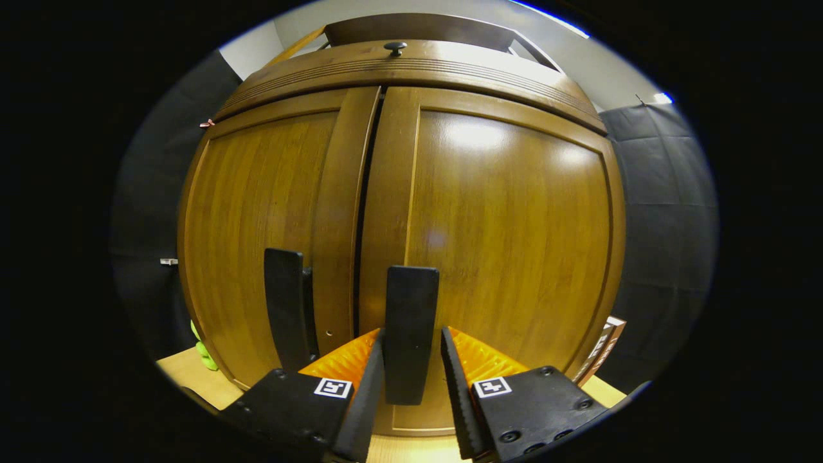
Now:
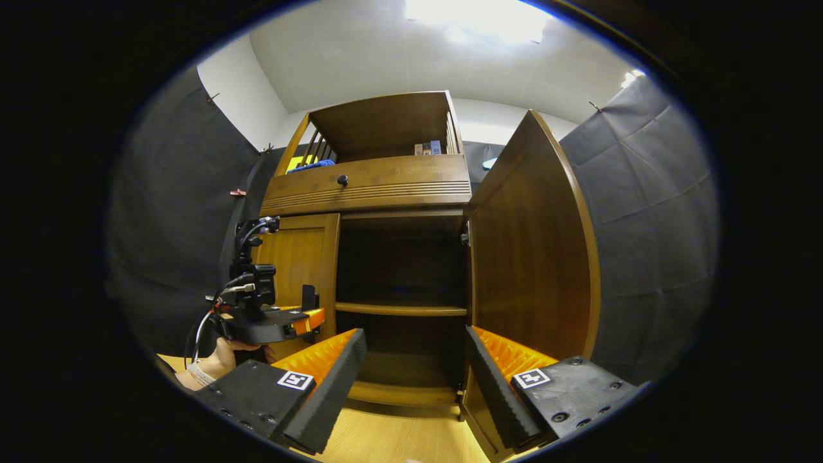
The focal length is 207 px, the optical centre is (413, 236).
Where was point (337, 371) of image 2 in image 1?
on the gripper
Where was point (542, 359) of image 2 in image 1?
on the gripper
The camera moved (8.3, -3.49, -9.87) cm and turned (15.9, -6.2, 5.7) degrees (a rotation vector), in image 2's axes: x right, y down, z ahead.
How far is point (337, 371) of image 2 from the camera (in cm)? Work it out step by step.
In image 1: it moves with the camera, so can't triangulate
Depth: about 7.8 cm
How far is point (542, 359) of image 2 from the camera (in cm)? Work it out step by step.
In image 1: it moves with the camera, so can't triangulate
Depth: about 7.3 cm
